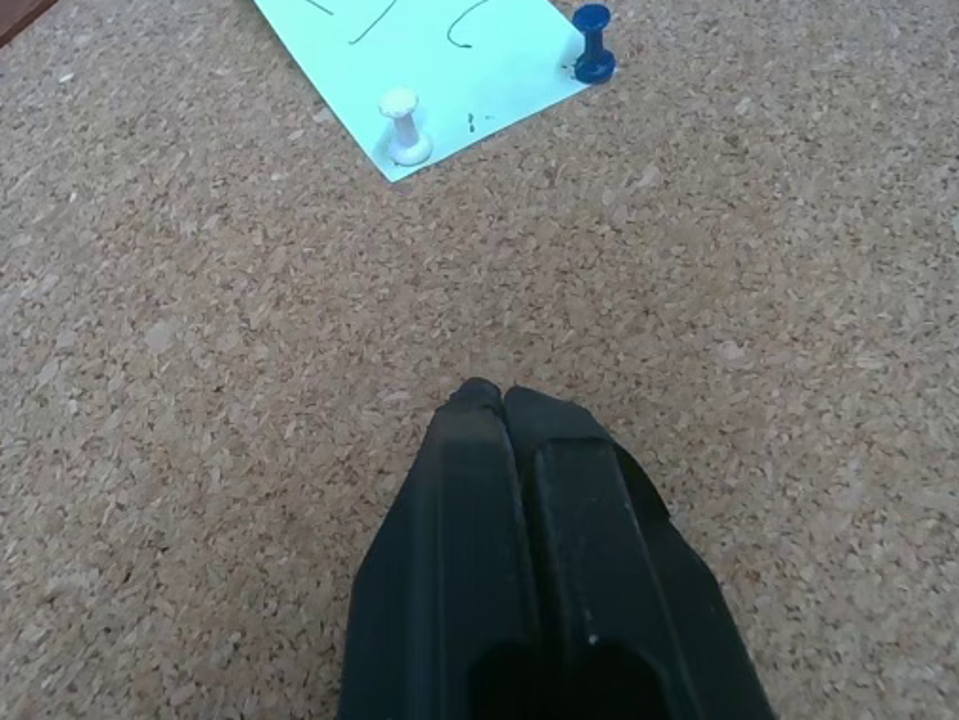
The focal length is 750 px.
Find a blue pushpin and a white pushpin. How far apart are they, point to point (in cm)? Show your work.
Blue pushpin: pixel (592, 40), depth ≈ 13.5 cm
White pushpin: pixel (402, 126), depth ≈ 12.8 cm
Gap in the image plane ≈ 3.9 cm
Depth gap = 13.5 - 12.8 = 0.7 cm
Total distance = sqrt(gap in the image plane^2 + depth gap^2) = sqrt(3.9^2 + 0.7^2) = 4.0 cm
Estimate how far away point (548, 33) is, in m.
0.15
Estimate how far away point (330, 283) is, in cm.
12.1
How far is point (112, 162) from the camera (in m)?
0.14
